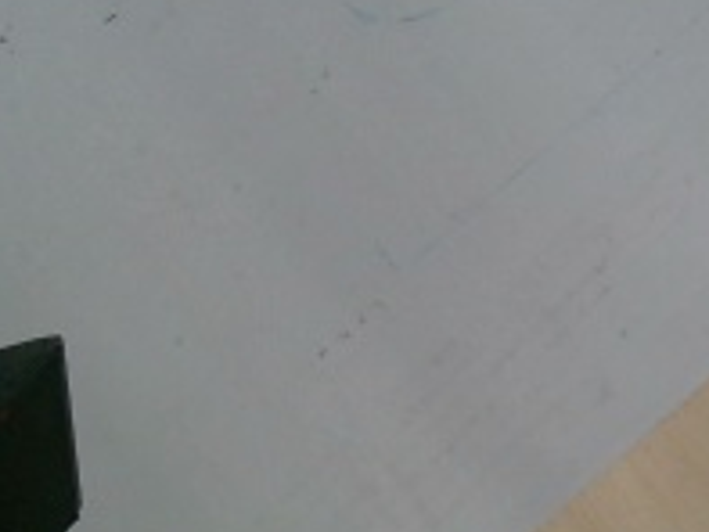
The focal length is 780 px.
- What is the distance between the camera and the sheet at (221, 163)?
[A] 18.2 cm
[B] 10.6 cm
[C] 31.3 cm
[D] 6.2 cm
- [C]
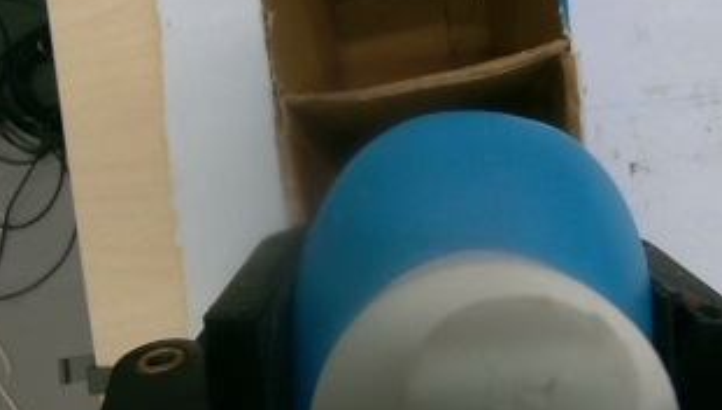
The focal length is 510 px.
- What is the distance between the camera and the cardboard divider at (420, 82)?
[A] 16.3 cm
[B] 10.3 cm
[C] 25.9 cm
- [A]
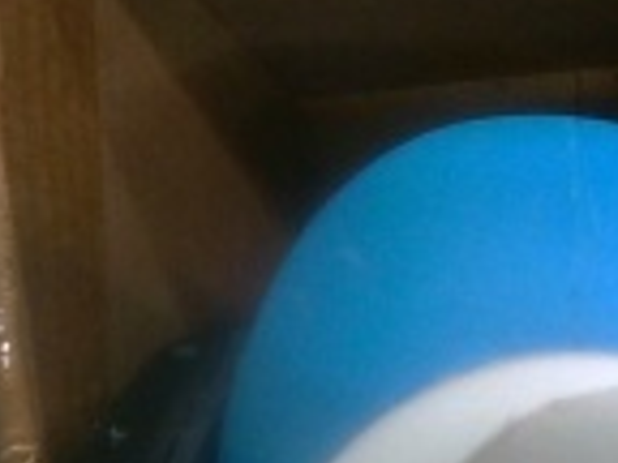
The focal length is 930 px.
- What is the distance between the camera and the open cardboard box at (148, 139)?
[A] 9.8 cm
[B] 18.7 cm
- [A]
